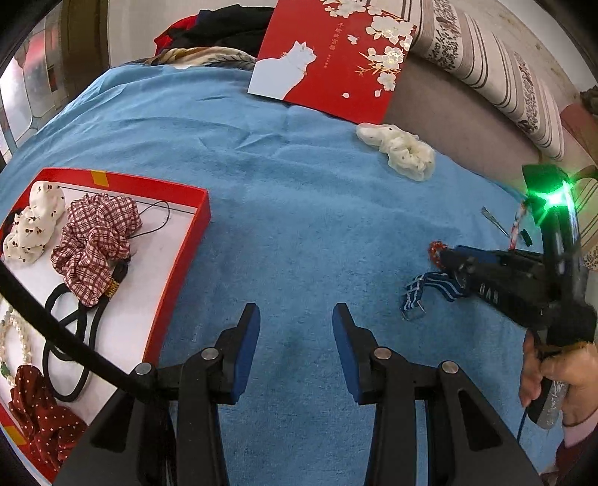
The vector from the blue striped strap seen at (x=443, y=284) to the red tray seen at (x=179, y=261) has a length of 22.2 cm.
The distance between the camera and the red tray seen at (x=179, y=261) comes out to 12.5 cm.
Point (x=364, y=433) and the red cat-print box lid seen at (x=336, y=56) sit about 46.1 cm from each other.
The blue striped strap seen at (x=443, y=284) sits 19.0 cm from the camera.
From where the picture was taken, point (x=331, y=147) is about 27.4 cm away.
The straight-line distance between point (x=331, y=147) and point (x=378, y=255) is 16.2 cm.
In camera coordinates, point (x=201, y=357) has a depth of 7.3 cm.
The picture puts the red cat-print box lid seen at (x=336, y=56) at a depth of 26.7 cm.
